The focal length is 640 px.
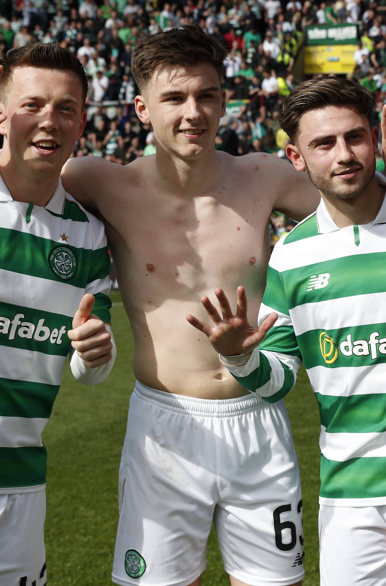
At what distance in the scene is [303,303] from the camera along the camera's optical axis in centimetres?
221

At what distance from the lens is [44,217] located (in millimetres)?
2268

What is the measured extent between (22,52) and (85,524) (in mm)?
2826

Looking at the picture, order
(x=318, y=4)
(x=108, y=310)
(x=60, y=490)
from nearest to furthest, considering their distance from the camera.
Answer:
(x=108, y=310), (x=60, y=490), (x=318, y=4)

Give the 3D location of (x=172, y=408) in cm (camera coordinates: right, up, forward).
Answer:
(-8, -45, 246)

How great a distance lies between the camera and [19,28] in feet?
68.2

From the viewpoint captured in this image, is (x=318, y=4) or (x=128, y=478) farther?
(x=318, y=4)

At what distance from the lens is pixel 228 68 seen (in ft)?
56.2

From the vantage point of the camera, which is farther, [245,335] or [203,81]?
[203,81]

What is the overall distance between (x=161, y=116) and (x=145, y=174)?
0.29 m

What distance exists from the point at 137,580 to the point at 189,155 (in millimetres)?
1594

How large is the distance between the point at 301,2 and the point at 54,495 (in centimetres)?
1834

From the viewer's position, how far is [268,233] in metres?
2.66

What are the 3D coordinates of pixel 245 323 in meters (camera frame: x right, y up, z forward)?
(0.17, -0.10, 2.01)

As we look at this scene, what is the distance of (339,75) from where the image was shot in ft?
57.2

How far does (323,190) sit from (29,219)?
1020mm

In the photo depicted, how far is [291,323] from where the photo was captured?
227 cm

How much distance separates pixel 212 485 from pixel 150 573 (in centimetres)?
39

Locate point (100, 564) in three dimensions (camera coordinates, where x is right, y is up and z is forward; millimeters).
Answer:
(-513, -1503, 3537)

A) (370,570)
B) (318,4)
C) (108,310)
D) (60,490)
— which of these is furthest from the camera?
(318,4)

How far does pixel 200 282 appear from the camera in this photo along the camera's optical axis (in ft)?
8.25

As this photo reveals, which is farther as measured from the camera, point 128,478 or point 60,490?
point 60,490

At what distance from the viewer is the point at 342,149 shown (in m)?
2.10
